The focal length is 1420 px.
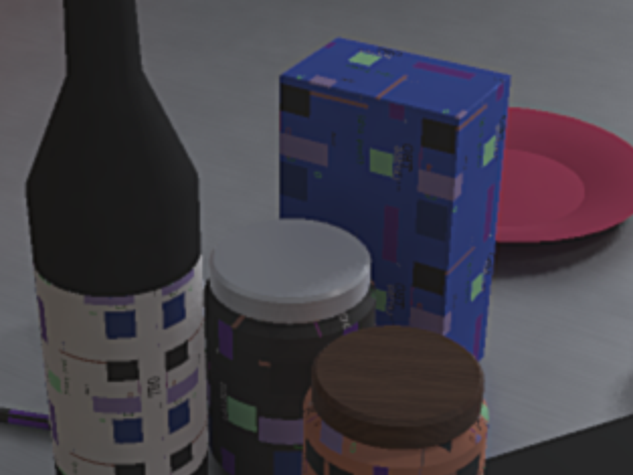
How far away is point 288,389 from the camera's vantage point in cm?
68.5

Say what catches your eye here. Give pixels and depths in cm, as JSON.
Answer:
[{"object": "jar", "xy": [276, 338], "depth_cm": 67.1}, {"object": "bottle", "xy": [118, 271], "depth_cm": 59.8}]

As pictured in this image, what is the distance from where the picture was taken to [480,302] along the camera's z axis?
800 mm

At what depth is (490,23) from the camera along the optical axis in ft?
4.195

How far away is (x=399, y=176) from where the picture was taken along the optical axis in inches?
28.84

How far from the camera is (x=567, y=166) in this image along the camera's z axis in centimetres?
103.3

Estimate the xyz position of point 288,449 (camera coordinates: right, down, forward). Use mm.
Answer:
(-14, 105, 704)

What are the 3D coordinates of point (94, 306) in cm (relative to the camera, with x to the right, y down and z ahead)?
(-9.5, 2.9, 60.6)

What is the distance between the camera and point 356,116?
730 mm

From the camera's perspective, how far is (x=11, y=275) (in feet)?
2.962

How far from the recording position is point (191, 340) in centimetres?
63.9
